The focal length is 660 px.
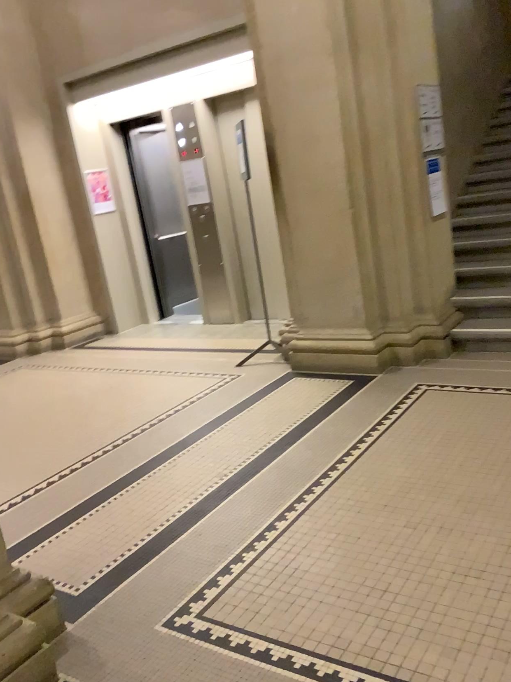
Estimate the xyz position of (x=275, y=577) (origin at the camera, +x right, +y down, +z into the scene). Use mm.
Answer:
(73, 861, 2393)

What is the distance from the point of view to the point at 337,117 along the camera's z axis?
4206mm

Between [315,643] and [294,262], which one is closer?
[315,643]

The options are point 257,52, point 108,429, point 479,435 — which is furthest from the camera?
point 257,52

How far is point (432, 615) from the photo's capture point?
6.78 ft

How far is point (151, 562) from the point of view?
262 cm

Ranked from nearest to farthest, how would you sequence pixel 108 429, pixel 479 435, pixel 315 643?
1. pixel 315 643
2. pixel 479 435
3. pixel 108 429

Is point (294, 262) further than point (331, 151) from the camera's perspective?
Yes

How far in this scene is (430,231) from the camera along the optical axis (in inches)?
181

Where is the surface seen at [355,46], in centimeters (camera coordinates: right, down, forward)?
(65, -190, 420)

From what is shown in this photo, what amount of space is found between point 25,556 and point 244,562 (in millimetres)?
993

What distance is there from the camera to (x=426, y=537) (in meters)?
2.48

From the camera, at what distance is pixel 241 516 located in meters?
2.87

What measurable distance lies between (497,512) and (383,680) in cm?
96

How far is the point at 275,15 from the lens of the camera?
423 centimetres

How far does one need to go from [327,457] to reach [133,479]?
1019 millimetres

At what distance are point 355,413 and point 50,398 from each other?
8.12 ft

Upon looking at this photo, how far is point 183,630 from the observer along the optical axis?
2.19 meters

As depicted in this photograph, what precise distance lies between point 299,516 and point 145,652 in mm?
900

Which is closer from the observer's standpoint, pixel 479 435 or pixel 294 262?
pixel 479 435

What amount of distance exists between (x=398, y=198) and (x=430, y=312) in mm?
849

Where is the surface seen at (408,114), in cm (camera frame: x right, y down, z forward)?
(101, -150, 433)

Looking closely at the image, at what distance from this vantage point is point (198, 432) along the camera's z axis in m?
3.94
